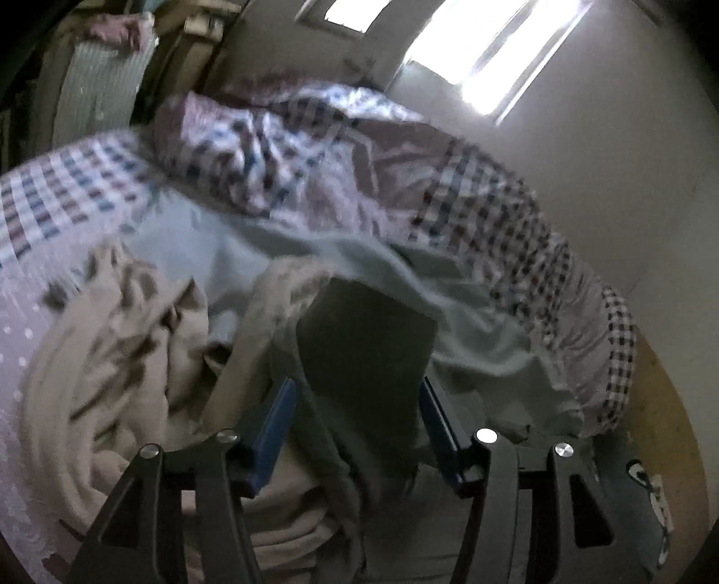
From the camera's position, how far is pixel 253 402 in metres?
0.155

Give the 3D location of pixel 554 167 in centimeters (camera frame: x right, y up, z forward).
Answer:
(80.6, 58.3, 78.6)

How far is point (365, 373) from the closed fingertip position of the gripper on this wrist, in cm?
3.0

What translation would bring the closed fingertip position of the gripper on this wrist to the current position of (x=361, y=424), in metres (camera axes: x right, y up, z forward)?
(0.005, -0.036, 0.035)

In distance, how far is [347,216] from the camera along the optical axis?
1.387 ft

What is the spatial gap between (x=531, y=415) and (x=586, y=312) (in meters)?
0.496

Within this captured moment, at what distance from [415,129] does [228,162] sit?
44.0cm

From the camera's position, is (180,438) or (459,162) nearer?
(180,438)

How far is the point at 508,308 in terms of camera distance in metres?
0.536

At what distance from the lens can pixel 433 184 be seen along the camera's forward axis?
21.28 inches

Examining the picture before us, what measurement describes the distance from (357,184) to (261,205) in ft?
0.709

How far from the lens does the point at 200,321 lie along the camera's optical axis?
213 millimetres

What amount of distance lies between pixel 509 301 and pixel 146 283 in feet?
2.092

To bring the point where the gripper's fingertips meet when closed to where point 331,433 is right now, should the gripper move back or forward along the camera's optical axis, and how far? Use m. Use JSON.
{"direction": "forward", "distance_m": 0.023}

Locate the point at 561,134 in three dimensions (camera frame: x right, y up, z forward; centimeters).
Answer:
(83.0, 70.9, 70.0)

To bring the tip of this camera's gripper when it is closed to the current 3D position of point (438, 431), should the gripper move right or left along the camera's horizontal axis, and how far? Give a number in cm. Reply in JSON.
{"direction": "right", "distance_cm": 2.8}

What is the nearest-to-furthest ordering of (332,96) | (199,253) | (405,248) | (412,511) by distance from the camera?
(412,511), (199,253), (405,248), (332,96)

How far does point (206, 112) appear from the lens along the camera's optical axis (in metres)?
0.384

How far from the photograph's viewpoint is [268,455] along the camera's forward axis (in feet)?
0.248

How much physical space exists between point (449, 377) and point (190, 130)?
0.577 metres

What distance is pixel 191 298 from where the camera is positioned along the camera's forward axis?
220 mm

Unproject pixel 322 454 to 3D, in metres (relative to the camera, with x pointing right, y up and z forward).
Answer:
(-0.018, -0.082, 0.143)

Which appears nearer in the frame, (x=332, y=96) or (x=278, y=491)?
(x=278, y=491)

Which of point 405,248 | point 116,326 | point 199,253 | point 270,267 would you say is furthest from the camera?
point 405,248

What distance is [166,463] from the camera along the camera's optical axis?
5.9 cm

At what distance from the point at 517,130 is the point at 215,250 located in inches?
43.98

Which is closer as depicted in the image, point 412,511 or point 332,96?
point 412,511
